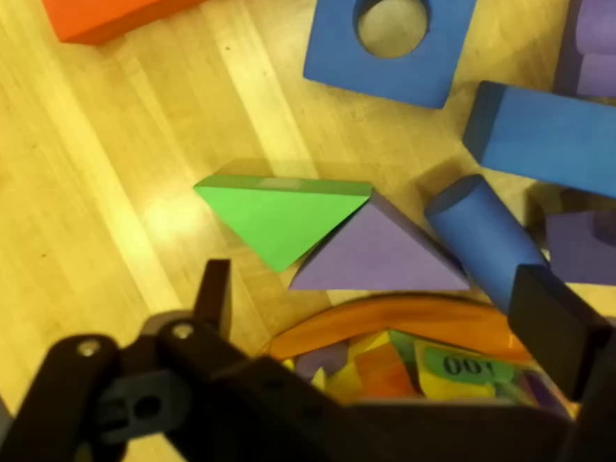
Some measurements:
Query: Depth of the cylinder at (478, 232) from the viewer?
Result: 26.5 cm
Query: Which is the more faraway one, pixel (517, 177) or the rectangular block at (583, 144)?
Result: pixel (517, 177)
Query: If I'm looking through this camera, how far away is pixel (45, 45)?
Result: 32.5 cm
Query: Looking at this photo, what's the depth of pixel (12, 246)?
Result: 37.8 cm
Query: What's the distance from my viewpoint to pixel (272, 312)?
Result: 35.6 cm
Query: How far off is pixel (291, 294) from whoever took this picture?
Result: 34.9 cm
